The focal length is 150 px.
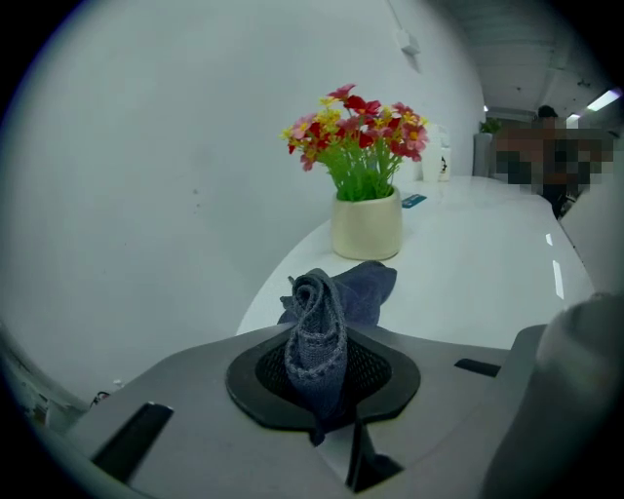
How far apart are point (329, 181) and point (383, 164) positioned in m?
0.21

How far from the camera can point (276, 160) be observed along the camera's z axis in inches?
10.58

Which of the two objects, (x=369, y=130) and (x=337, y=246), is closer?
(x=369, y=130)

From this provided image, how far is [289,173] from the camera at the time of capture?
0.29 metres

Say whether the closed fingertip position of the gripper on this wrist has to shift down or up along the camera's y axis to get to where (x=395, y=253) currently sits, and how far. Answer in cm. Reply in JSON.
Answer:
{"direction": "up", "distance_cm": 4.7}

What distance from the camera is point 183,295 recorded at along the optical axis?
0.28 meters

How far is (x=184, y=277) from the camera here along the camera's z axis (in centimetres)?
26.8

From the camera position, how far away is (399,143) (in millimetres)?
109

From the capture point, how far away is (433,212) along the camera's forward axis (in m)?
0.26

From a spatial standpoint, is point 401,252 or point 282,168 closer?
point 401,252

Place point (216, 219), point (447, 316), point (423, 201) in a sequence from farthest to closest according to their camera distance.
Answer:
1. point (423, 201)
2. point (216, 219)
3. point (447, 316)

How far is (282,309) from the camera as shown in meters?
0.15

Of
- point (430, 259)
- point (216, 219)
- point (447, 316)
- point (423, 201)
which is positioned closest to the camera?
point (447, 316)

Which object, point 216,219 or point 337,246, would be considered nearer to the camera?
point 337,246

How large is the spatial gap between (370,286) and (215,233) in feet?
0.98

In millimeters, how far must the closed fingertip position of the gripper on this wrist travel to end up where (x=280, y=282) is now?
97

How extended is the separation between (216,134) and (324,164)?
9.32 inches

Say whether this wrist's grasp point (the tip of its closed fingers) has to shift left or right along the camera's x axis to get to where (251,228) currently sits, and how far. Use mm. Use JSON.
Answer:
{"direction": "left", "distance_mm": 147}

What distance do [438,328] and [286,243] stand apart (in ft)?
1.05

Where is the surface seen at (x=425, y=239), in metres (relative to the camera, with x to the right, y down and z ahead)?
(0.171, -0.016, 0.198)

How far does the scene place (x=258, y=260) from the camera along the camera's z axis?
1.109 feet

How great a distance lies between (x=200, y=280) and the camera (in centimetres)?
28.8

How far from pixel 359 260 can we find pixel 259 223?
0.23 meters

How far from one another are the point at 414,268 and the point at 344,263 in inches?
3.49

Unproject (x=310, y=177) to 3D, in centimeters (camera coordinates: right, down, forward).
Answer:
(-1.1, -16.0, 31.0)

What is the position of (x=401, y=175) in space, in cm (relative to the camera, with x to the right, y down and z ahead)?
(29.9, -25.7, 44.2)

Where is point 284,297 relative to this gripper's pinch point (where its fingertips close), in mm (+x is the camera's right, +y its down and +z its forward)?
(-43, 2, 51)
